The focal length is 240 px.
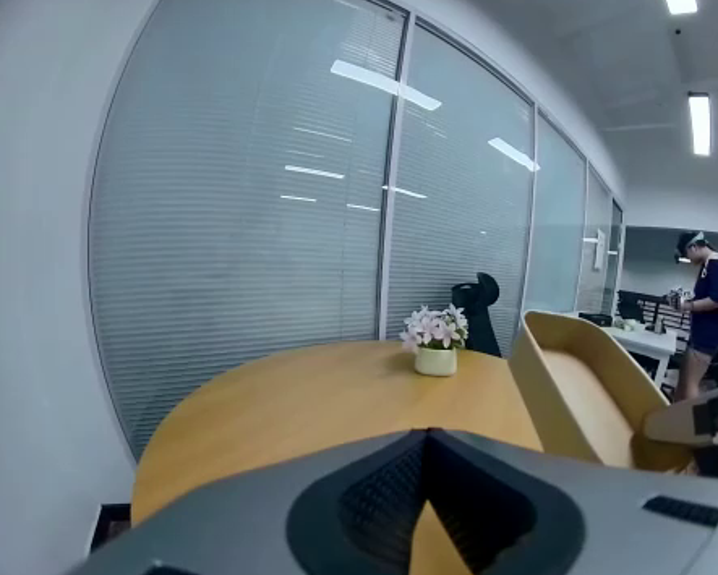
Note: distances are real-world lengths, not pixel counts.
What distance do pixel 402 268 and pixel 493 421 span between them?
747 mm

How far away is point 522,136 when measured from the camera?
1244 mm

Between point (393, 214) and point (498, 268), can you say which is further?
point (498, 268)

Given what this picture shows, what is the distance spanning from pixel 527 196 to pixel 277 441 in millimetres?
1771

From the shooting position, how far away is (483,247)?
3.979ft

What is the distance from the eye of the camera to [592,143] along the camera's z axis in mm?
1709

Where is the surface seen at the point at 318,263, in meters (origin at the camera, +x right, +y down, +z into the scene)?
(-0.149, -0.089, 0.925)

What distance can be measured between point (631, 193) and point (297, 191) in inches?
186.08

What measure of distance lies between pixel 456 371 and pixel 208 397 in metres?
0.65

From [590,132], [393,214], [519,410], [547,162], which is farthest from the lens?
[590,132]

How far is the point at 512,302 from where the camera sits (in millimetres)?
1375

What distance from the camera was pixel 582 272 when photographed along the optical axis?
1803 millimetres

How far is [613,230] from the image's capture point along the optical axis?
2188 millimetres

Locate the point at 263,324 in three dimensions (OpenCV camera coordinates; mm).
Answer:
(-341, 126, 872)

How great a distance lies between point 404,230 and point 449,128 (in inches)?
23.04

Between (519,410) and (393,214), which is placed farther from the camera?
(393,214)

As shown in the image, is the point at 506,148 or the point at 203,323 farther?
the point at 506,148

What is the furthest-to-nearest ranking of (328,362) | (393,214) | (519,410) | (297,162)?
(393,214) > (297,162) > (328,362) > (519,410)

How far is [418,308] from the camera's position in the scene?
3.592 ft

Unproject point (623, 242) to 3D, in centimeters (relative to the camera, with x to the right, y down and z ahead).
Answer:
(399.0, -87.5, 241.6)

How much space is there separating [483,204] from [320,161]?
855 mm

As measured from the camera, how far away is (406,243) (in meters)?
1.04

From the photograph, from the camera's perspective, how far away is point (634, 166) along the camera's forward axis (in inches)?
83.04
